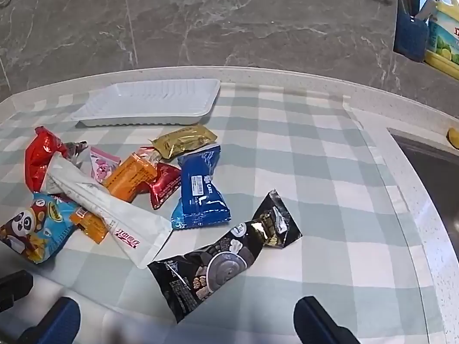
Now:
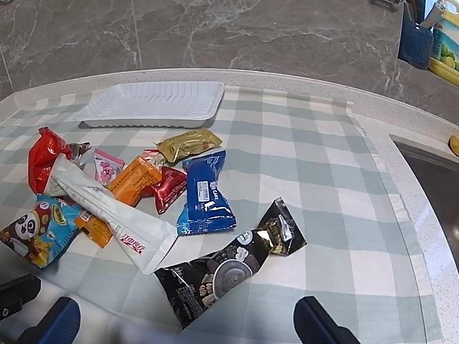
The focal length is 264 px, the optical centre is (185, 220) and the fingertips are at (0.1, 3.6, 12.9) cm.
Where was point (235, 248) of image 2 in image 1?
[229, 241]
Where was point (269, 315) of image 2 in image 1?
[265, 307]
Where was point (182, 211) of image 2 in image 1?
[177, 205]
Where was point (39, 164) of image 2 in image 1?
[36, 162]
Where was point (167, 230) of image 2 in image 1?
[161, 225]
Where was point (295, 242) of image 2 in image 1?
[291, 234]
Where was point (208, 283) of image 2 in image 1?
[202, 276]
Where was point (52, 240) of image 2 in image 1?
[49, 236]
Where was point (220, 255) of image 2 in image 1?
[214, 248]
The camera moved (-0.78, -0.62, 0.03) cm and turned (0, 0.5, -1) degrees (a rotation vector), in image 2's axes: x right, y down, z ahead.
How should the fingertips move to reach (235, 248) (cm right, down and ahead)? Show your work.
In image 1: (229, 241)
Lens distortion: small
Corrected for the turn = (229, 241) rotated by (0, -0.5, 1) degrees = (226, 242)
Disparity in x = 226 - 235 = -9 px, too small to triangulate
Estimated depth ≈ 22.5 cm
Right of the camera = (x - centre x) * depth / focal length = (235 - 185) * 22.5 / 264 = 4.3 cm
Down from the camera = (y - centre y) * depth / focal length = (248 - 220) * 22.5 / 264 = 2.4 cm
From the fingertips = (right, down, depth) - fingertips = (4.3, 2.4, 22.5) - (0.1, 3.6, 12.9) = (4.2, -1.2, 9.6) cm
If I closed now, would that point be between the fingertips? no
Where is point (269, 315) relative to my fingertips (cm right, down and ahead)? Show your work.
In image 1: (265, 307)
Lens distortion: too large to triangulate
Estimated depth ≈ 21.0 cm
Right of the camera ≈ 7.3 cm
Down from the camera ≈ 8.2 cm
From the fingertips = (right, down, depth) - fingertips = (7.3, 8.2, 21.0) - (0.1, 3.6, 12.9) = (7.2, 4.6, 8.1) cm
If I closed now, would that point be between the fingertips? no
